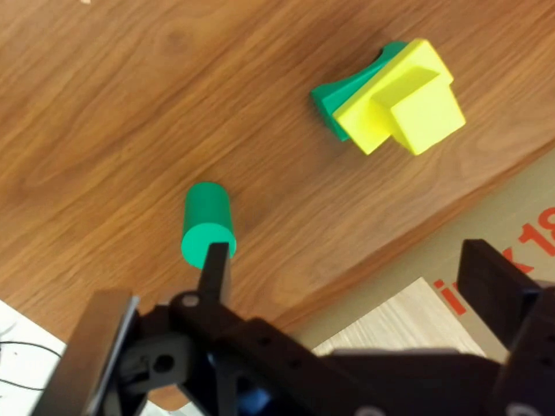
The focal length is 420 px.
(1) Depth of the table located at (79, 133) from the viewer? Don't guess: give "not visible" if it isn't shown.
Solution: 25.3cm
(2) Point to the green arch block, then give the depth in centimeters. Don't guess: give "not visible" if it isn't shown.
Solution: (336, 95), 23.9cm
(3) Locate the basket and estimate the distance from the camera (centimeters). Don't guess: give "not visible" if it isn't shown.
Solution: not visible
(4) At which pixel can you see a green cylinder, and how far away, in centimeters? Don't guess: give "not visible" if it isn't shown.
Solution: (207, 208), 24.2cm
